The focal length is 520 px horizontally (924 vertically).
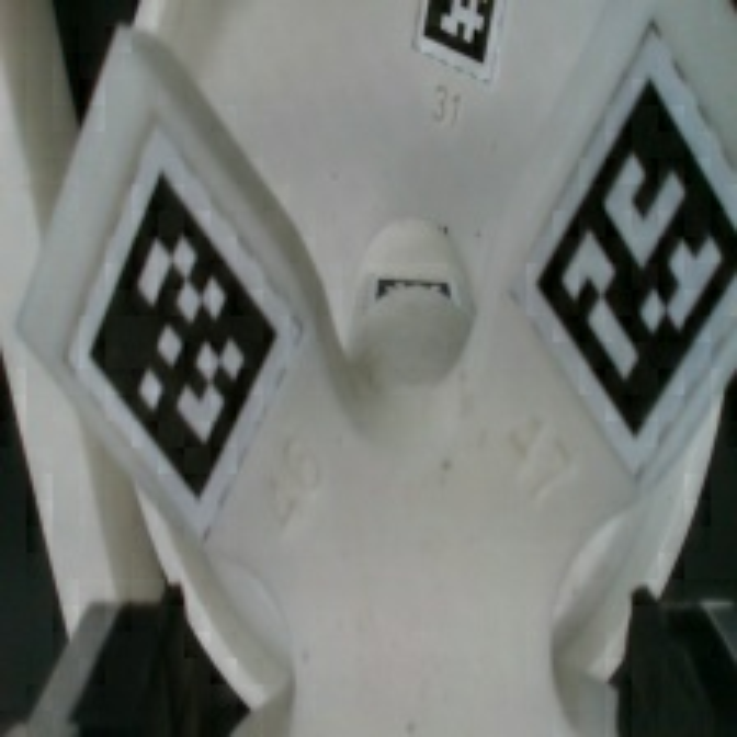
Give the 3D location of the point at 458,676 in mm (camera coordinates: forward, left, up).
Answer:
(83, -13, -28)

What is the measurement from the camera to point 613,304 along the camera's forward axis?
7.2cm

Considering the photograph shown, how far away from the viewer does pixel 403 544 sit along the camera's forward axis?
0.079 m

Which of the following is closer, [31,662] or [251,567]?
[251,567]

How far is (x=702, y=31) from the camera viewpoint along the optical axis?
0.215 ft

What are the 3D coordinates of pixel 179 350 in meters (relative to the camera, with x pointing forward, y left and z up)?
(0.077, 0.029, 0.001)

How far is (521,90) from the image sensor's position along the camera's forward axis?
6.64 inches

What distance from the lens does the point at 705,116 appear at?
67 millimetres

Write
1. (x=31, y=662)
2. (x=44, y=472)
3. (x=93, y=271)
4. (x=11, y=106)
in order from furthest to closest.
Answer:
(x=31, y=662) > (x=44, y=472) > (x=11, y=106) > (x=93, y=271)

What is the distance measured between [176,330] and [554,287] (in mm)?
54

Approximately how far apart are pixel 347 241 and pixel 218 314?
0.108 m

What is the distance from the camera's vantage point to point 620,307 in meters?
0.073

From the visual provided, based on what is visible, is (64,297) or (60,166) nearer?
(64,297)

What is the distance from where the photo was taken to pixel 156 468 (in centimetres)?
8.0

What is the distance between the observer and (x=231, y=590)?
0.206 metres

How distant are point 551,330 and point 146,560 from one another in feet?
0.562

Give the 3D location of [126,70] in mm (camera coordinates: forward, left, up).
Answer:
(70, 33, 22)

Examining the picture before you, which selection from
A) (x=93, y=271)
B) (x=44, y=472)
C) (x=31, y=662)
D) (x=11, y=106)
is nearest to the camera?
(x=93, y=271)

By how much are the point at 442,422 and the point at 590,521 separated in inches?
0.93

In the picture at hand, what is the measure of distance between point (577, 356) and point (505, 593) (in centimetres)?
2.3

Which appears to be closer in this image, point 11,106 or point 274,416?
point 274,416

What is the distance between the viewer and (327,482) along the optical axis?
79 mm

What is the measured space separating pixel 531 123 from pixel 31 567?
0.215 metres
